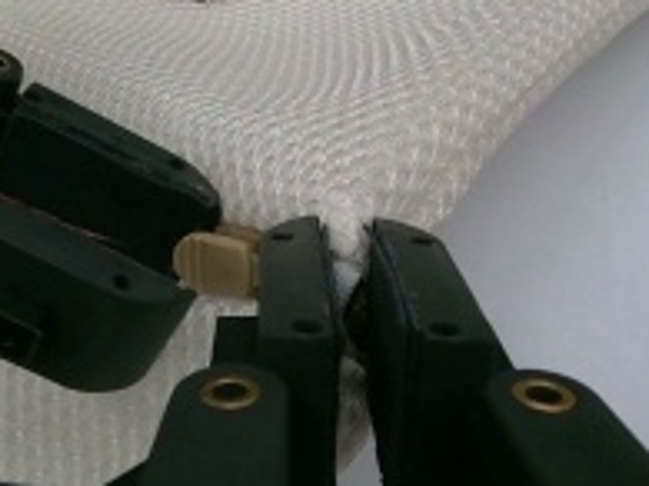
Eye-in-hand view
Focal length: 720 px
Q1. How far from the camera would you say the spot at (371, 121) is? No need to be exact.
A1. 13 centimetres

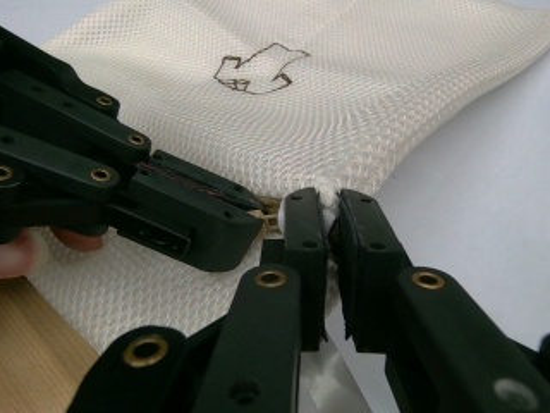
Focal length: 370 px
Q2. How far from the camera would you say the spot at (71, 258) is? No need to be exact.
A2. 16 centimetres

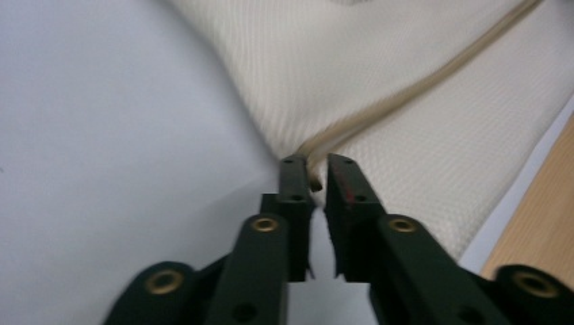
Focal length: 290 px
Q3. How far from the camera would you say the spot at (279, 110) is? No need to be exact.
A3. 16 centimetres

